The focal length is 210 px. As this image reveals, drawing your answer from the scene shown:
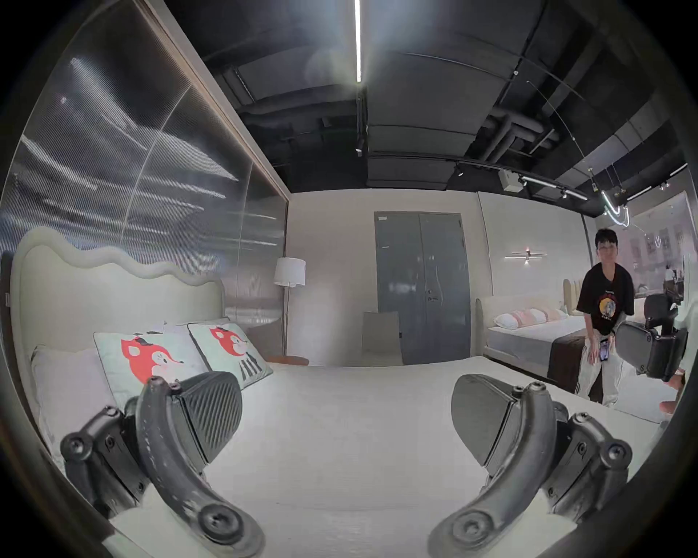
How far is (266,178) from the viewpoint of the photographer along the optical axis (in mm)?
2366

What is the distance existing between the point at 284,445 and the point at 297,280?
188.1cm

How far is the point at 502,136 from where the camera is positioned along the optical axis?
214.6 centimetres

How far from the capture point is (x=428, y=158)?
2.319m

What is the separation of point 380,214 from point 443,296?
155.8 centimetres

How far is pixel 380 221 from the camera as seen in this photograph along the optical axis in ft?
9.969

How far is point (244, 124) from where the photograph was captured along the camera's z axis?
231.1 cm

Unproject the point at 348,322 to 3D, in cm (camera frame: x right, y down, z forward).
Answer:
(-0.9, 61.8, 285.7)

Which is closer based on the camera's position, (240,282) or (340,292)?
(240,282)

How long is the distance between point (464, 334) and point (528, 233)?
229.1cm

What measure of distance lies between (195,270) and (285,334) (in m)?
1.784

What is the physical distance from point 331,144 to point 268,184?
1511mm

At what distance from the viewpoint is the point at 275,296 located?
259.6cm

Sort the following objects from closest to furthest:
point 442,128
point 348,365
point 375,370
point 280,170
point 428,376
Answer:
point 428,376 < point 375,370 < point 442,128 < point 348,365 < point 280,170

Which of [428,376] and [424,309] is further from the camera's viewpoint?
[424,309]

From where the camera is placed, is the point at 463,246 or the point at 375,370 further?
the point at 463,246

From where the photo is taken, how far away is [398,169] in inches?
103.70

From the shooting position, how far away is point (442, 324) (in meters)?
2.793

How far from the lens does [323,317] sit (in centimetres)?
287.6

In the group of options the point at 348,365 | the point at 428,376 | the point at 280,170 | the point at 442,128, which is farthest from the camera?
the point at 280,170

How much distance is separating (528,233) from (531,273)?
29.71 inches

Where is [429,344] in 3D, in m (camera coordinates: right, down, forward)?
(1.170, 0.964, 2.771)

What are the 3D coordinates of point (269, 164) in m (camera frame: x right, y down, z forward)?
(-1.035, -1.480, 2.294)
